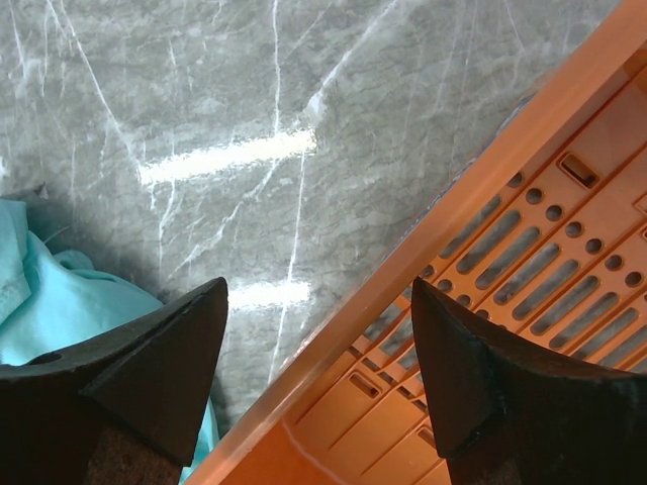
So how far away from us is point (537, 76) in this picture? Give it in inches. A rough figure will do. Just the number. 9
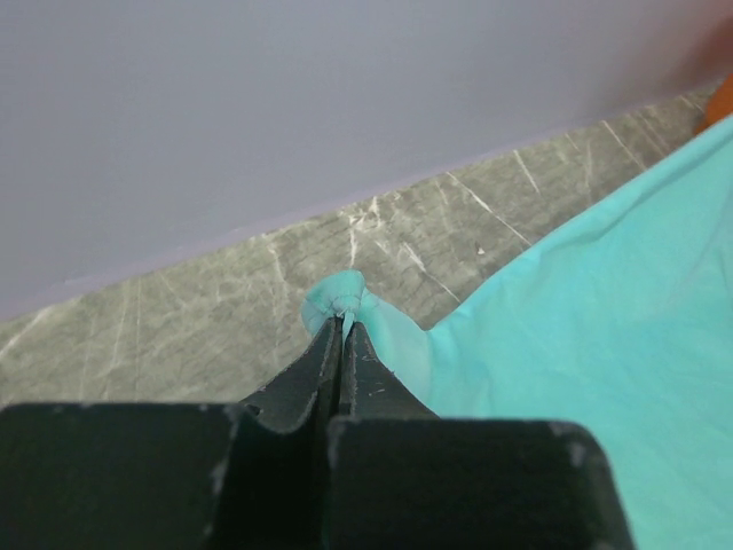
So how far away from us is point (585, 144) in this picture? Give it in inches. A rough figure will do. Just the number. 20
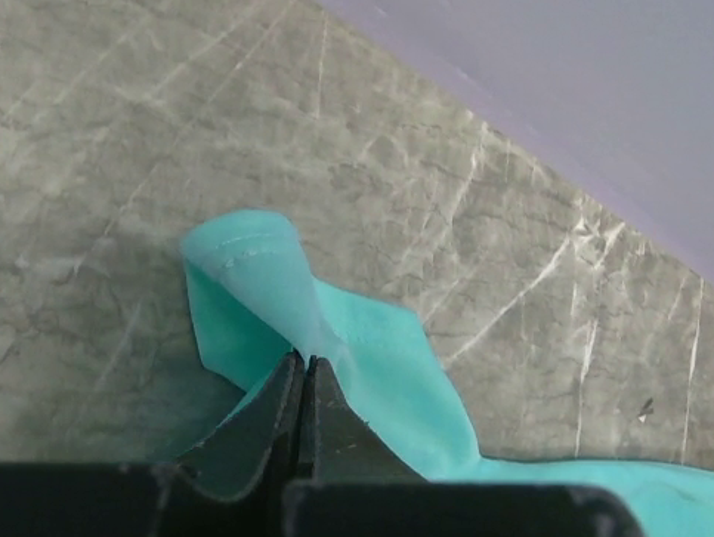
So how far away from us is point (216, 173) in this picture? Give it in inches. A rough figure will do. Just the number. 7
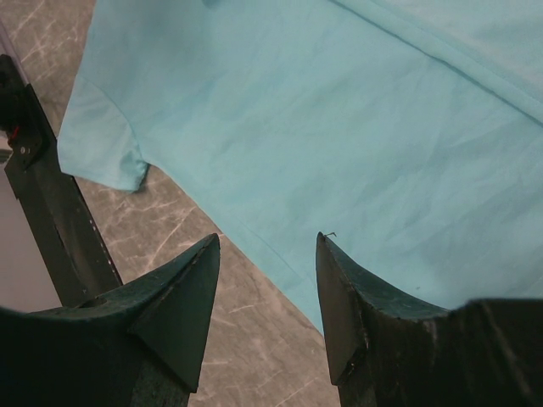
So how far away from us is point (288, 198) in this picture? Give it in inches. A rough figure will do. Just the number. 12
